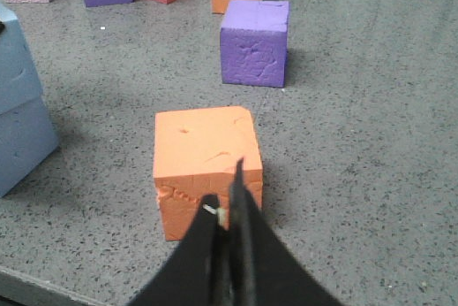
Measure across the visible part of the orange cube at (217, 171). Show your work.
True size ≈ 6.2 cm
Edge pixels: (153, 177), (261, 167)
Size in pixels = √((261 − 153)² + (177 − 167)²) = 108 px
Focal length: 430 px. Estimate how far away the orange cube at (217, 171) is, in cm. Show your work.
Depth = focal length × true size / size in pixels = 430 × 6.2 / 108 = 24.7 cm
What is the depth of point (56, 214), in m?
0.30
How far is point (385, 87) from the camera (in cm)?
40.6
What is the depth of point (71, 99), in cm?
40.4
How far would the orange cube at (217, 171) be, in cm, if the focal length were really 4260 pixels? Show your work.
Depth = focal length × true size / size in pixels = 4260 × 6.2 / 108 = 244.6 cm
